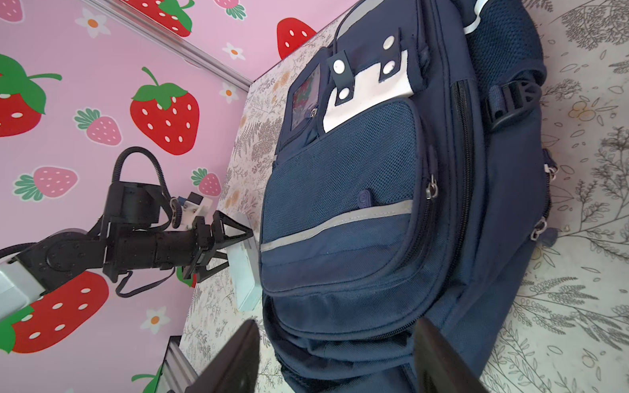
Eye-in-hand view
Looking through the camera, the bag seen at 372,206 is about 0.204 m away.
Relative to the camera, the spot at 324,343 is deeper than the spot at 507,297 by 0.057 m.
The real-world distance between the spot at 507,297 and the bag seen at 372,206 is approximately 0.109 m.
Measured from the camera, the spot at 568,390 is 0.166 m away.
